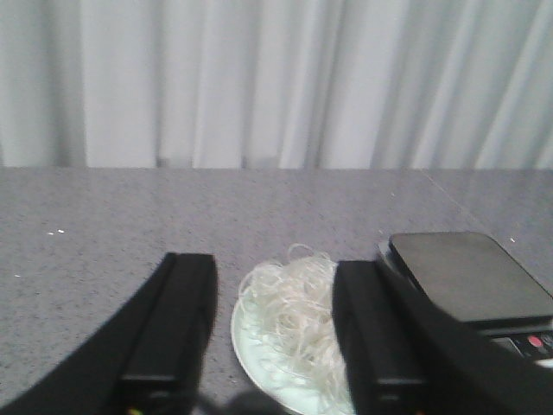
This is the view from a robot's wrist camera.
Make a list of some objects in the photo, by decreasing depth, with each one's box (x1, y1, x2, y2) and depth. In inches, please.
1. black digital kitchen scale: [380, 232, 553, 367]; 18.0 in
2. pale green plate: [231, 304, 321, 415]; 14.5 in
3. white shredded paper: [238, 244, 353, 414]; 14.5 in

